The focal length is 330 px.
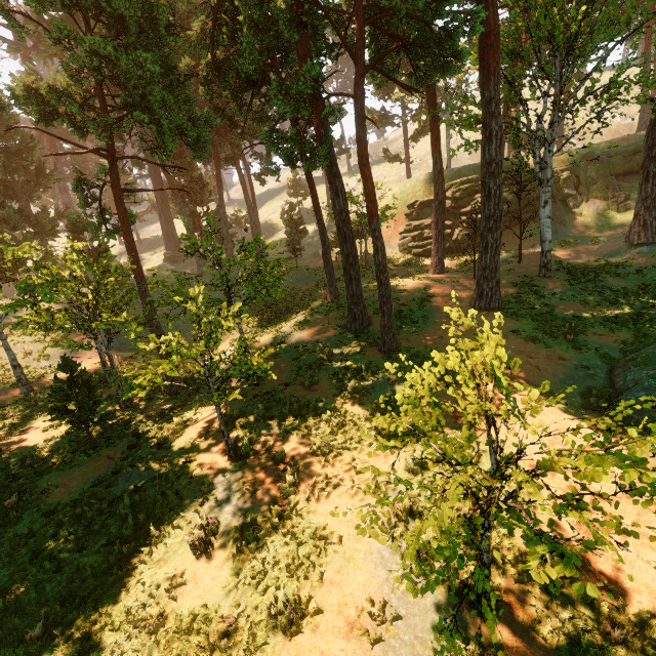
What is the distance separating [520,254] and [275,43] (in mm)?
20907

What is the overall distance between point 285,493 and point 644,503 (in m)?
7.21

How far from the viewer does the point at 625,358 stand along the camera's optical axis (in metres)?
11.7

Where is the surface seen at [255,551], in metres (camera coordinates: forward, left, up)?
(7.46, 1.64, -5.09)

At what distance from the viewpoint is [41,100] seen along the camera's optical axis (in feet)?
47.0

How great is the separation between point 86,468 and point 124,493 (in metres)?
2.64

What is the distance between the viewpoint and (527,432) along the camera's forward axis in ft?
32.2

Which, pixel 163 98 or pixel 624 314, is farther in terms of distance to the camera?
pixel 624 314

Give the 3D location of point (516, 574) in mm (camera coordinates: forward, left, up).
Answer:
(6461, -3705, -4856)

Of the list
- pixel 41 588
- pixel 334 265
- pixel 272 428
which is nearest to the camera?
pixel 41 588

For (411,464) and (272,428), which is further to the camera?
(272,428)

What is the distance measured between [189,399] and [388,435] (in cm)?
1039

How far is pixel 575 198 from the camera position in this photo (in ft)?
110

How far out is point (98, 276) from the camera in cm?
1391

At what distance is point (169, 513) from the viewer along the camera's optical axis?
29.6ft

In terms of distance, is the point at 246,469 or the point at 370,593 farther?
the point at 246,469

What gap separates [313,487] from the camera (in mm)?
8852

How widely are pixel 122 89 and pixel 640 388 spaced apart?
66.8 ft

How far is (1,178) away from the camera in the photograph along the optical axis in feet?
101

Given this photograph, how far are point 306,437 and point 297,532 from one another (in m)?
3.53

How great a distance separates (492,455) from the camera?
4.94m

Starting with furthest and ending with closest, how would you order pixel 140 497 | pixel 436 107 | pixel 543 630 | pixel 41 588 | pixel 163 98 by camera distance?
pixel 436 107 → pixel 163 98 → pixel 140 497 → pixel 41 588 → pixel 543 630

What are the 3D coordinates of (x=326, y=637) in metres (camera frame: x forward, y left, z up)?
(5.85, 0.03, -5.51)
